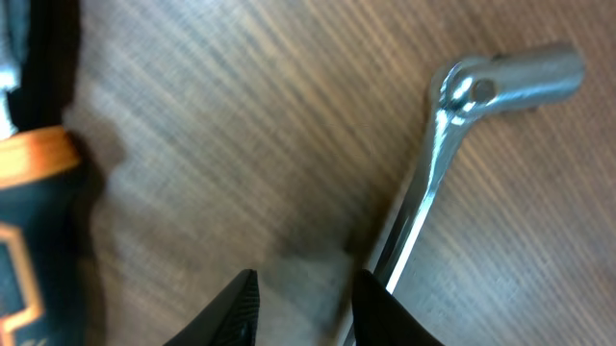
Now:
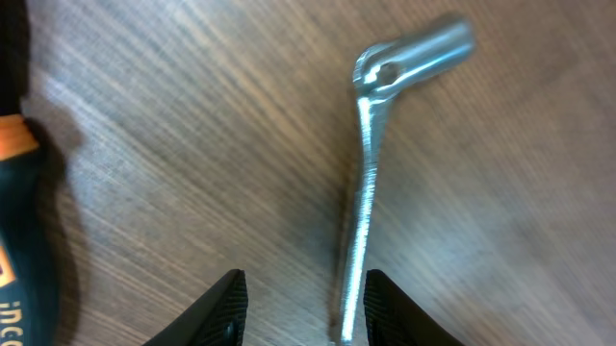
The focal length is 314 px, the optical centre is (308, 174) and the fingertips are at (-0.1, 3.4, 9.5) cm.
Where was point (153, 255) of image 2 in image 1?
[191, 290]
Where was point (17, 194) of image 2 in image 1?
[52, 217]
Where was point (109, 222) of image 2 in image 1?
[145, 251]
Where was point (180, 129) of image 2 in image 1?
[235, 148]
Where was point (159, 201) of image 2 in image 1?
[202, 230]
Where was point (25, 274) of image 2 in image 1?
[53, 306]
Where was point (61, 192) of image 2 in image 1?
[96, 215]
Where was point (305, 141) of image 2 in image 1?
[374, 167]
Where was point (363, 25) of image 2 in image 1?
[446, 39]
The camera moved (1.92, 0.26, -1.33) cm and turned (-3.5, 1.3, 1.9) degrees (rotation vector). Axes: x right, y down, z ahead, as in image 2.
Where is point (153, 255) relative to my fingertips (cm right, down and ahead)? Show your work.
Same point in image 1: (191, 290)
Lens distortion: small
Corrected for the turn = (191, 290) rotated by (3.5, -1.3, -1.9) degrees = (189, 273)
Disparity in x = 189 - 153 = 36 px
Pixels from centre = 189 - 308 = -119 px
Depth = (focal length · move right - pixels from centre · move ahead) / disparity = (314 · 1.92 - (-119) · (-1.33)) / 36 = (602.88 - 158.27) / 36 = 444.61 / 36 = 12.4 cm
Right of the camera = (x - centre x) · depth / focal length = (153 - 308) · 12.4 / 314 = -6.1 cm
Down from the camera = (y - centre y) · depth / focal length = (255 - 174) · 12.4 / 314 = 3.2 cm
From the fingertips = (right, down, depth) - fingertips = (-6.1, 3.2, 12.4) - (-0.1, 3.4, 9.5) = (-6.0, -0.2, 2.9) cm
Would closing now pinch that exact spot? no
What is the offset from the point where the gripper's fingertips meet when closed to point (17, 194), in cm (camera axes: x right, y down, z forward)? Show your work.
Same point in image 1: (52, 217)
Lens distortion: small
Corrected for the turn = (52, 217) rotated by (3.5, -1.3, -1.9) degrees = (43, 207)
Disparity in x = 43 - 17 = 26 px
Pixels from centre = 43 - 308 = -265 px
Depth = (focal length · move right - pixels from centre · move ahead) / disparity = (314 · 1.92 - (-265) · (-1.33)) / 26 = (602.88 - 352.45) / 26 = 250.43 / 26 = 9.6 cm
Right of the camera ≈ -9.1 cm
Down from the camera ≈ 0.6 cm
From the fingertips = (right, down, depth) - fingertips = (-9.1, 0.6, 9.6) - (-0.1, 3.4, 9.5) = (-9.0, -2.8, 0.1) cm
Would closing now pinch that exact spot? no
